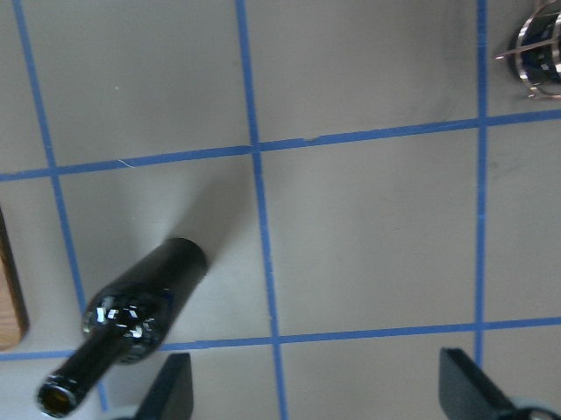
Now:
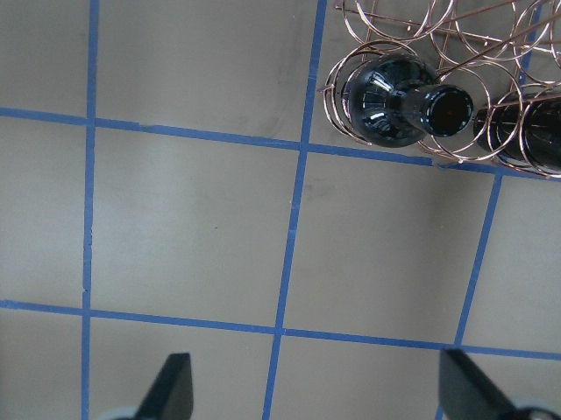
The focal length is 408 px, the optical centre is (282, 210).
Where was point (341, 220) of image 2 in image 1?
[535, 193]
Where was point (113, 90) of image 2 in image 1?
[271, 110]
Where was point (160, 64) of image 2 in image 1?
[316, 71]
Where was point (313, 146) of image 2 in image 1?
[492, 119]
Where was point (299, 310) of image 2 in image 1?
[500, 300]
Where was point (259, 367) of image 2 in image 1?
hidden
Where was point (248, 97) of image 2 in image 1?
[413, 84]
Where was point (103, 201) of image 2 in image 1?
[278, 225]
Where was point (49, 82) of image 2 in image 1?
[207, 117]
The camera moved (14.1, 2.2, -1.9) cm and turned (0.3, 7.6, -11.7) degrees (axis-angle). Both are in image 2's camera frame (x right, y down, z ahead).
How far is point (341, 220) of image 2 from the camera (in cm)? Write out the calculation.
Same point in image 1: (535, 193)
Lens distortion: small
With the camera's turn undone = (535, 193) rotated by (-0.3, -7.6, 11.7) degrees = (464, 239)
Parallax in x = 464 - 341 = 123 px
Pixels from centre = 464 - 282 = 182 px
Depth = (focal length · move right - pixels from centre · move ahead) / parallax = (408 · 14.1 - 182 · (-1.9)) / 123 = (5752.8 - (-345.8)) / 123 = 6098.6 / 123 = 49.6 cm
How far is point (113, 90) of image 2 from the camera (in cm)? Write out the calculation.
Same point in image 1: (271, 110)
Lens distortion: small
With the camera's turn undone = (271, 110) rotated by (-0.3, -7.6, 11.7) degrees = (237, 106)
Parallax in x = 237 - 113 = 124 px
Pixels from centre = 237 - 282 = -45 px
Depth = (focal length · move right - pixels from centre · move ahead) / parallax = (408 · 14.1 - (-45) · (-1.9)) / 124 = (5752.8 - 85.5) / 124 = 5667.3 / 124 = 45.7 cm
